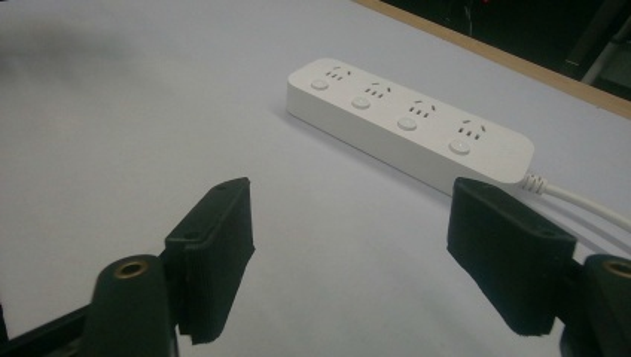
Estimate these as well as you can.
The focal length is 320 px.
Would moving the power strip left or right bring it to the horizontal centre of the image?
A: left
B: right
A
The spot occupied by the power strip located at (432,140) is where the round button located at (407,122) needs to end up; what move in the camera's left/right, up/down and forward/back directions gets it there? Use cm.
right 1.5 centimetres / down 1.5 centimetres / back 1.0 centimetres
